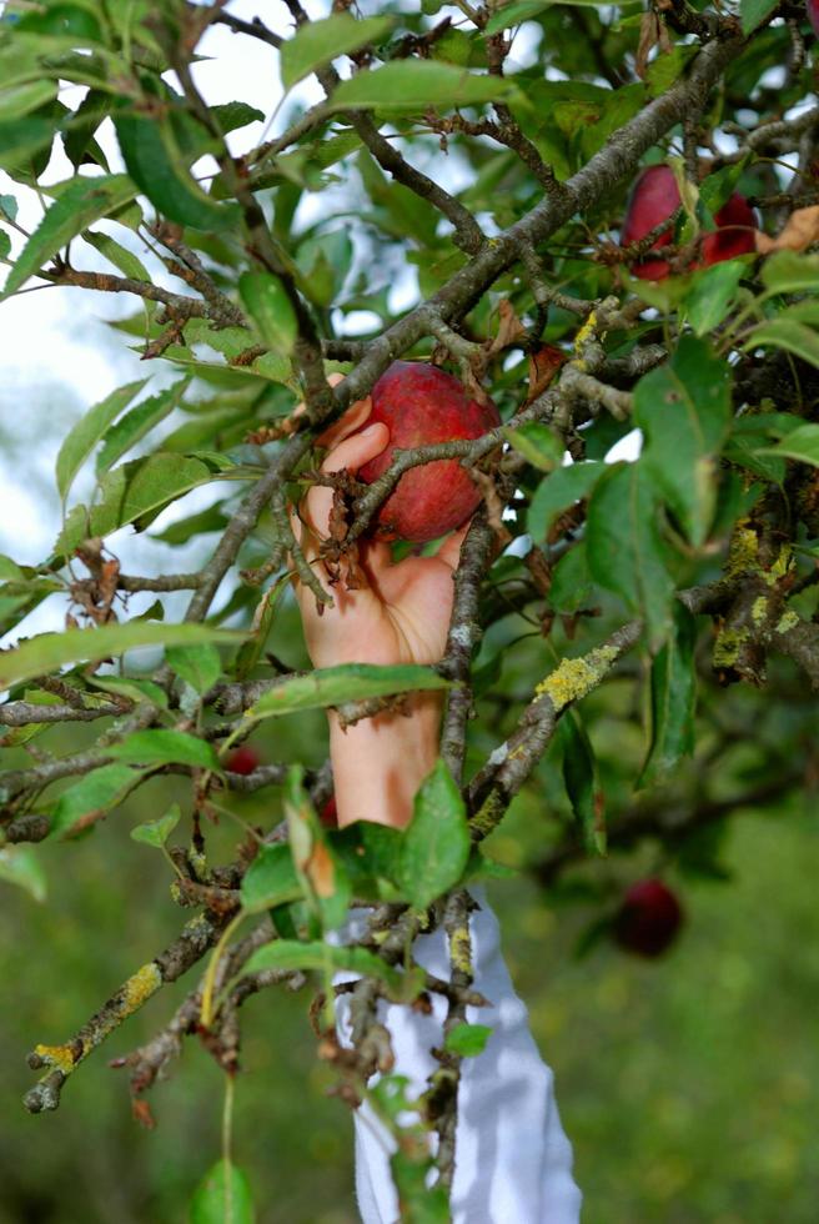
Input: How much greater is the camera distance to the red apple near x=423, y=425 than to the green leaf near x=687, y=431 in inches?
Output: Around 8.3 inches.
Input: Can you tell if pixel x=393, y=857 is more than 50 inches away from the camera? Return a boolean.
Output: False
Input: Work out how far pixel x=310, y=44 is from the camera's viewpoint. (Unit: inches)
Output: Around 25.0 inches.
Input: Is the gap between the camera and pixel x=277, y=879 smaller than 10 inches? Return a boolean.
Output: False
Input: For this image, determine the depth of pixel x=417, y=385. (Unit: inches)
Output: Around 33.2 inches.
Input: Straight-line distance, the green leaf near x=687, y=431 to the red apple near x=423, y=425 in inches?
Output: Around 8.9 inches.
